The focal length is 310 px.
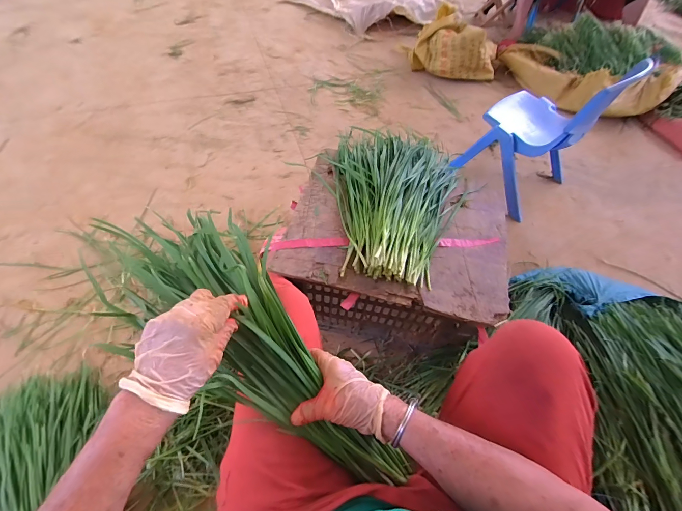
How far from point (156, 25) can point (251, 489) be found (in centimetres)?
227.2

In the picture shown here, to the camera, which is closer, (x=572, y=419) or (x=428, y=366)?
(x=572, y=419)

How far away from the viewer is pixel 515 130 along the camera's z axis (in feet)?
3.758

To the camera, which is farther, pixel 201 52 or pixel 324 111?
pixel 201 52

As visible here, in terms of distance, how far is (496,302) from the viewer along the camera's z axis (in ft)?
2.087

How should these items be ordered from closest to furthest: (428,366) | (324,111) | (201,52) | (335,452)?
(335,452), (428,366), (324,111), (201,52)

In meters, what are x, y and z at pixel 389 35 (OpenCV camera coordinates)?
(0.289, -1.311, 1.844)

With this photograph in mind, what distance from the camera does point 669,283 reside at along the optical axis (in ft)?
3.644

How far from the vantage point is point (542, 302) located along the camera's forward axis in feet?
2.899

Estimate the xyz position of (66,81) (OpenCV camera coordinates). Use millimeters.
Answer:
(-1250, -791, 1410)

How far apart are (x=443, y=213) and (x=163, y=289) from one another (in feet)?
1.979

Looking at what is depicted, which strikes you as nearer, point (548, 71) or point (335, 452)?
point (335, 452)

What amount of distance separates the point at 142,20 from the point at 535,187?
223.4cm

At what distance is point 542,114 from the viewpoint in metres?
1.110

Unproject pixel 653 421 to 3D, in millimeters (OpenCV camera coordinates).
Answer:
(710, 377, 703)

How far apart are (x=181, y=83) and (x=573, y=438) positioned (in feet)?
5.756

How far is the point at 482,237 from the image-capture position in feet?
2.366

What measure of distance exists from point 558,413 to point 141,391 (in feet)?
1.519

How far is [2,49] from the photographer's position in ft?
5.002

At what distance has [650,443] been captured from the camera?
2.235ft

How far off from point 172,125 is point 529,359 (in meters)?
1.447

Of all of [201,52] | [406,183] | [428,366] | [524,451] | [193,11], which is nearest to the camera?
[524,451]

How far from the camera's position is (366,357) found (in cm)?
84.4
